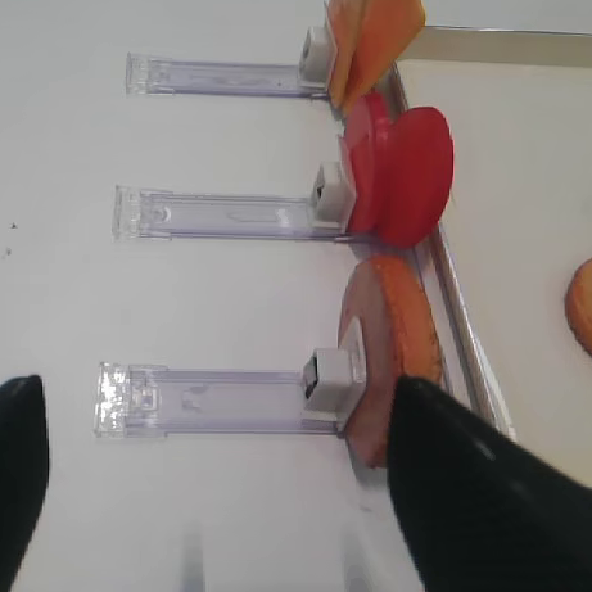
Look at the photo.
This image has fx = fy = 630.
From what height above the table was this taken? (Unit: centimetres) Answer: 31.8cm
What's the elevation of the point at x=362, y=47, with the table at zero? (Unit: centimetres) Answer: 4.9cm
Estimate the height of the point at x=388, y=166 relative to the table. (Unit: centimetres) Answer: 5.8cm
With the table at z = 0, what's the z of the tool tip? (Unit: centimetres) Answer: 20.4cm
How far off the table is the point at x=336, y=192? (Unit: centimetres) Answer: 3.4cm
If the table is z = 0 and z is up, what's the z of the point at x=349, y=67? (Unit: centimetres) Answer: 3.4cm
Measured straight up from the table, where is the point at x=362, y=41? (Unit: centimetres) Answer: 5.2cm
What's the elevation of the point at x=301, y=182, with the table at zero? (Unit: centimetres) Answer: 0.0cm
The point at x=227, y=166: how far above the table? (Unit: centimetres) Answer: 0.0cm
